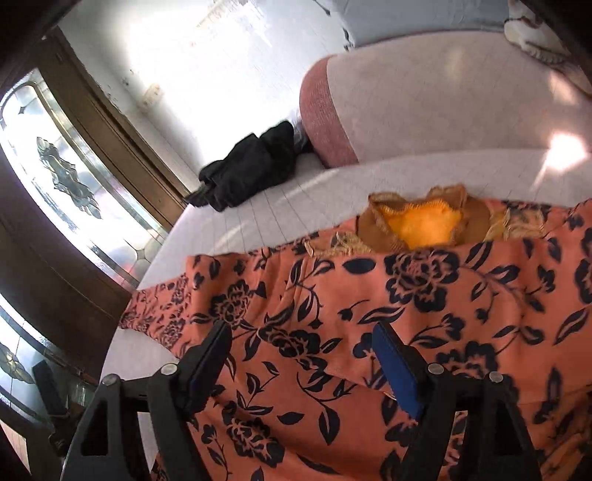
Question: Which is the more distant of the yellow-lined collar at (x=421, y=222) and pixel (x=464, y=341)? Tell me briefly.
Answer: The yellow-lined collar at (x=421, y=222) is further away.

Question: Next: pixel (x=352, y=399) or pixel (x=341, y=78), which is closer to the camera? Tell me briefly.
Answer: Pixel (x=352, y=399).

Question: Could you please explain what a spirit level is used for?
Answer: A spirit level is used to check whether a surface is perfectly horizontal or vertical.

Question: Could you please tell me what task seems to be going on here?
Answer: A garment seems to be being handled or spread out on a bed, perhaps to fold it.

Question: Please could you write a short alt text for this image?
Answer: Black gripper fingers in front of a floral-patterned garment spread out on a light-coloured bed.

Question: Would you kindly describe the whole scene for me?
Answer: An orange-red garment with a dark floral pattern is laid out on a pale, quilted-looking surface, with black gripper fingers in the foreground. Behind it are a bunched black cloth and a large rounded cushion or headboard with a pinkish edge. To the left, a dark wooden frame holds decorative glass that lets in bright light.

Question: Quick one: depth of pixel (x=129, y=282) (millimeters)? Tell me briefly.
Answer: Around 857 millimeters.

